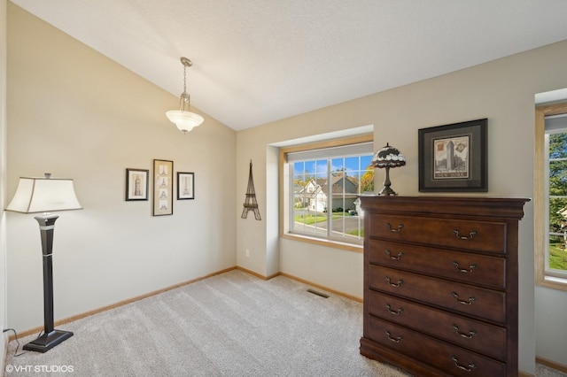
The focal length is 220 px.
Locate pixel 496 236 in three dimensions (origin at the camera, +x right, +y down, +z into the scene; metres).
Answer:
(1.36, 0.31, 1.43)

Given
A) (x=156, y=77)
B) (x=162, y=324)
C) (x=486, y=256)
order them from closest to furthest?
(x=486, y=256), (x=162, y=324), (x=156, y=77)

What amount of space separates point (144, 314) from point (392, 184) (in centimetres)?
320

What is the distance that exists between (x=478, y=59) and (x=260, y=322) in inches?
129

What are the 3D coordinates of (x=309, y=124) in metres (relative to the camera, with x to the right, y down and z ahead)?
(0.37, -0.90, 3.13)

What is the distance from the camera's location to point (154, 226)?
3160 millimetres

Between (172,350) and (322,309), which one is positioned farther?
(322,309)

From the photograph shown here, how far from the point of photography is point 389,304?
72.4 inches

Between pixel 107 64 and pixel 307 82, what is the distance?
2482 millimetres

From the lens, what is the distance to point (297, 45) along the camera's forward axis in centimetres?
209

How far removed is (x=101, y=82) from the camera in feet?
8.92

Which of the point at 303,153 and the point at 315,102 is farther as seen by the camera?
the point at 303,153

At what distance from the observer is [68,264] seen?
8.20 ft

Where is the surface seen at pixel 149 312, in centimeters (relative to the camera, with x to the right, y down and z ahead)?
(-160, 149, 267)

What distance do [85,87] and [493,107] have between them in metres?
4.17

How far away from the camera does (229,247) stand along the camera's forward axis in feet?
13.3

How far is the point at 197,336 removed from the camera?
7.37 feet

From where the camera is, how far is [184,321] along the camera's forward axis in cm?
250

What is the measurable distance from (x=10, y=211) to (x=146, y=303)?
1703mm

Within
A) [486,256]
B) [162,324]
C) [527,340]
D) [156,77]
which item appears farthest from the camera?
[156,77]

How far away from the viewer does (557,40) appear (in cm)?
163

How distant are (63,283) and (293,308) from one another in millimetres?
2618

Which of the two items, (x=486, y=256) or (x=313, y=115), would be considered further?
(x=313, y=115)
